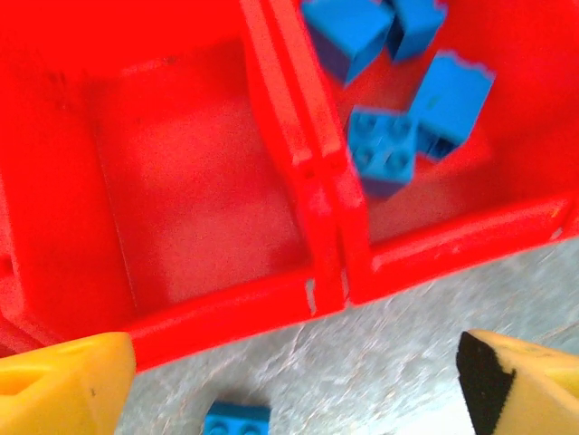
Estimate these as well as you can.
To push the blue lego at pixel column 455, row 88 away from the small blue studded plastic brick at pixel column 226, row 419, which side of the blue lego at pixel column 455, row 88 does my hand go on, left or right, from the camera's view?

Left

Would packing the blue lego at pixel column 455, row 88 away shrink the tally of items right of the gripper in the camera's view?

Yes

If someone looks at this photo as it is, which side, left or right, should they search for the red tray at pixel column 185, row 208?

Left

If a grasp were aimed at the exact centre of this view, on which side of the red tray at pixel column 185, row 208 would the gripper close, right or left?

Right

